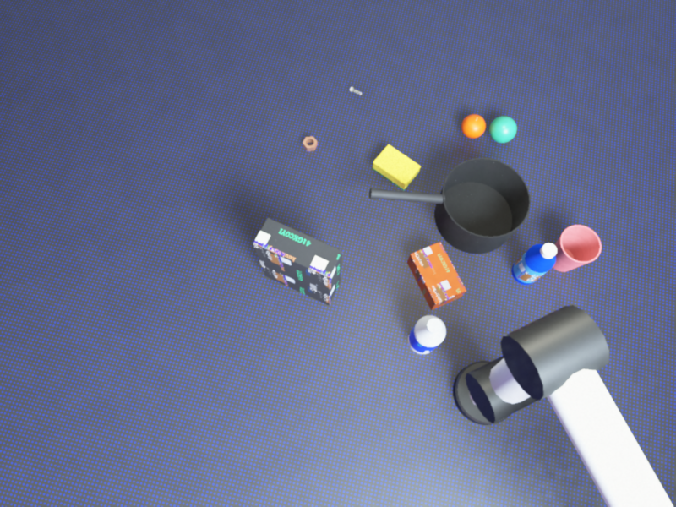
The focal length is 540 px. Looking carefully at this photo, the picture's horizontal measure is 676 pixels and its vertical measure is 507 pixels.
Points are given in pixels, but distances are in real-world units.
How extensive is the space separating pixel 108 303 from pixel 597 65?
1.420 m

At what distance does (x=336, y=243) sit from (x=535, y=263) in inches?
17.81

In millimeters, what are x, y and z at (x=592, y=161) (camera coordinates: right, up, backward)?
(655, 236, -1395)

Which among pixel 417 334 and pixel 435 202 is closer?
pixel 417 334

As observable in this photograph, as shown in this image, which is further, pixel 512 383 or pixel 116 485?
pixel 116 485

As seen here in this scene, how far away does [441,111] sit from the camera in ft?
4.715

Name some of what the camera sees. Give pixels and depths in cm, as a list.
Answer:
- box [299,260]: 105.7 cm
- ball [503,129]: 135.2 cm
- pot [474,204]: 134.3 cm
- sponge [395,167]: 133.8 cm

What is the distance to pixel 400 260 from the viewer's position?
4.248ft

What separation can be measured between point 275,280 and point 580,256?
71.9 centimetres

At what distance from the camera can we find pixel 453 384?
3.937ft

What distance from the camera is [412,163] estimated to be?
1343 mm

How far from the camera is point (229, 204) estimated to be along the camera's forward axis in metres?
1.337

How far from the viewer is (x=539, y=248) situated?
46.04 inches

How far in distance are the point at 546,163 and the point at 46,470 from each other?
1353 mm

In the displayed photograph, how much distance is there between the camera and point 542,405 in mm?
1188

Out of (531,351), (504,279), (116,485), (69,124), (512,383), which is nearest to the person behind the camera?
(531,351)

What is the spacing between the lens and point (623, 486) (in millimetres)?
739

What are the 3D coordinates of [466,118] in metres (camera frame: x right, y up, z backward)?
(0.326, 0.343, -1.380)
